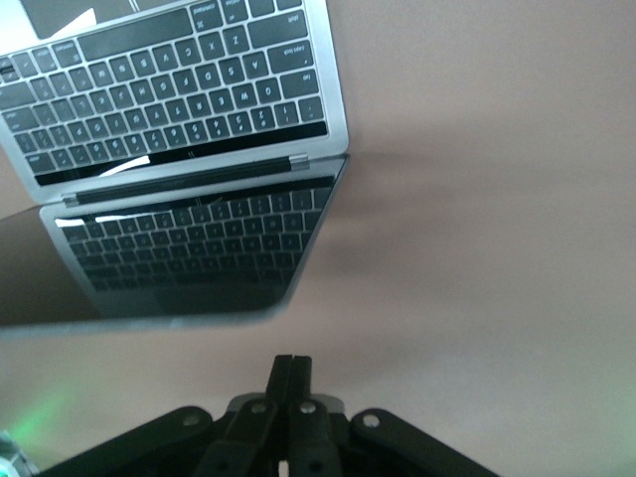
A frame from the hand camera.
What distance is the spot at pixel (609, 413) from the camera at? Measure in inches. 15 in
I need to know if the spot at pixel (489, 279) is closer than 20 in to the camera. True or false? true
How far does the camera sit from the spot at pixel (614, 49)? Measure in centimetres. 24 cm
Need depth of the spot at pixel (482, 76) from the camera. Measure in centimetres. 26 cm
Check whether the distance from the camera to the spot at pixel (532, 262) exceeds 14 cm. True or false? true
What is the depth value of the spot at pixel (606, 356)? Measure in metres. 0.35 m
